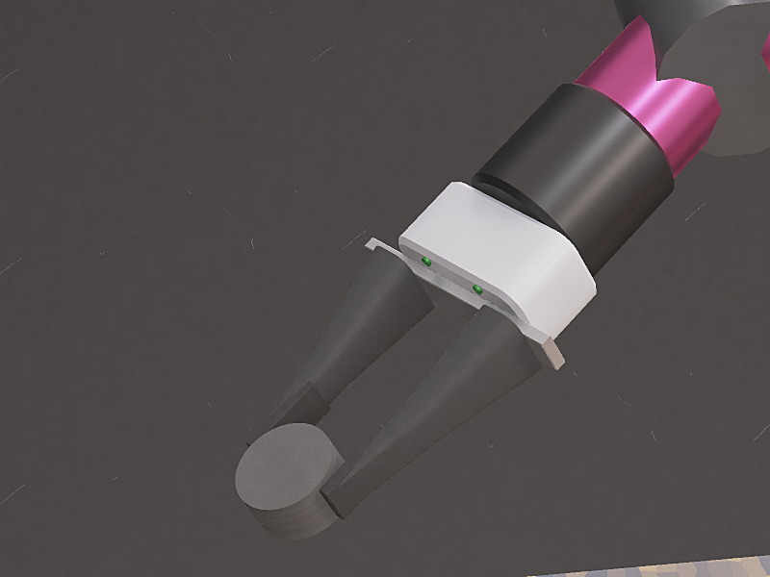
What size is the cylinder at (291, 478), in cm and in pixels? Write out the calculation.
Actual span ≈ 5.0 cm
Opposite edges: (260, 436), (327, 525)
Span in the image = √((327 - 260)² + (525 - 436)²) = 111 px
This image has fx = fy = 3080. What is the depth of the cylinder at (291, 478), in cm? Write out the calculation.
Distance from the camera = focal length × actual span / span in the image = 3080 × 5.0 / 111 = 138.7 cm
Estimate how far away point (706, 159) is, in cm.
330.2
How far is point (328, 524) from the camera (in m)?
1.304
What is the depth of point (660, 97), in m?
1.338
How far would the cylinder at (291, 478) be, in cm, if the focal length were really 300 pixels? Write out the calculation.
Distance from the camera = focal length × actual span / span in the image = 300 × 5.0 / 111 = 13.5 cm
